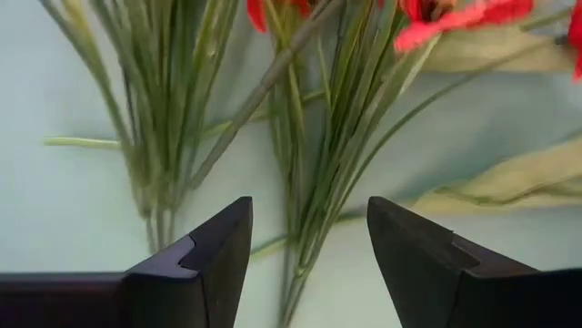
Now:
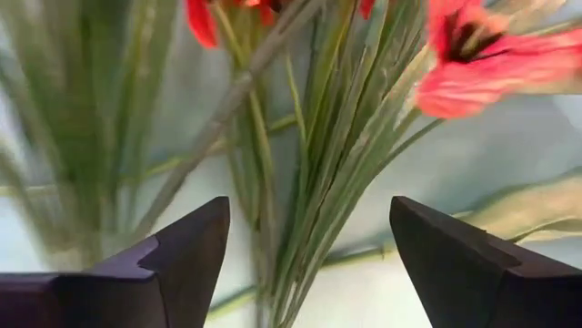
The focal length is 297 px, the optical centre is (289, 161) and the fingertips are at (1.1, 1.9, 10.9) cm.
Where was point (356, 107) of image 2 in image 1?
[370, 81]
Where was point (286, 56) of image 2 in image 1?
[318, 37]
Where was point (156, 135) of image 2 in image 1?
[213, 102]
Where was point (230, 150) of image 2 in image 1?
[271, 116]
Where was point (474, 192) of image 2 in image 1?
[479, 162]
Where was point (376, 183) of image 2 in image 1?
[389, 147]
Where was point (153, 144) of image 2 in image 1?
[210, 110]
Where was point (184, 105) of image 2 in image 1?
[236, 79]
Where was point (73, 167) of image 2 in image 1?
[155, 120]
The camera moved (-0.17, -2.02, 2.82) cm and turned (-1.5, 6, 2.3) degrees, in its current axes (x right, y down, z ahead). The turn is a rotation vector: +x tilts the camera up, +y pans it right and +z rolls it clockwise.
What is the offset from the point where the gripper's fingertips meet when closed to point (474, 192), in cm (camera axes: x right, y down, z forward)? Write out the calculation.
In image 1: (479, 162)
Lens distortion: small
Corrected for the turn = (479, 162) rotated by (1.5, -6, -2.3) degrees = (438, 148)
Parallax in y = 148 - 192 = -44 px
Pixels from centre = 148 - 161 = -13 px
Depth = (focal length · move down - pixels from centre · move ahead) / parallax = (297 · (-2.02) - (-13) · 2.82) / (-44) = (-599.94 - (-36.66)) / (-44) = -563.28 / (-44) = 12.8 cm
Right of the camera = (x - centre x) · depth / focal length = (474 - 289) · 12.8 / 297 = 8.0 cm
Down from the camera = (y - centre y) · depth / focal length = (192 - 161) · 12.8 / 297 = 1.3 cm
Offset = (right, down, depth) - fingertips = (8.0, 1.3, 12.8) - (1.1, 1.9, 10.9) = (6.9, -0.6, 1.9) cm
Between the fingers? no
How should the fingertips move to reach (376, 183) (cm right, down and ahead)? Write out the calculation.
In image 1: (389, 147)
Lens distortion: small
Corrected for the turn = (389, 147) rotated by (1.5, -6, -2.3) degrees = (355, 136)
Parallax in y = 136 - 183 = -47 px
Pixels from centre = 136 - 161 = -25 px
Depth = (focal length · move down - pixels from centre · move ahead) / parallax = (297 · (-2.02) - (-25) · 2.82) / (-47) = (-599.94 - (-70.5)) / (-47) = -529.44 / (-47) = 11.3 cm
Right of the camera = (x - centre x) · depth / focal length = (376 - 289) · 11.3 / 297 = 3.3 cm
Down from the camera = (y - centre y) · depth / focal length = (183 - 161) · 11.3 / 297 = 0.8 cm
Offset = (right, down, depth) - fingertips = (3.3, 0.8, 11.3) - (1.1, 1.9, 10.9) = (2.2, -1.1, 0.4) cm
Between the fingers? maybe
